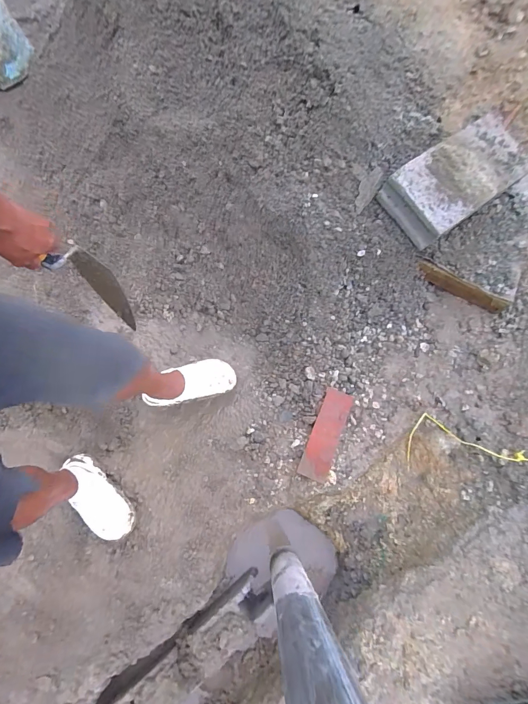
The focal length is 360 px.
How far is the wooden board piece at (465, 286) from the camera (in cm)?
107.4
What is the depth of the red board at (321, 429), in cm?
98.7
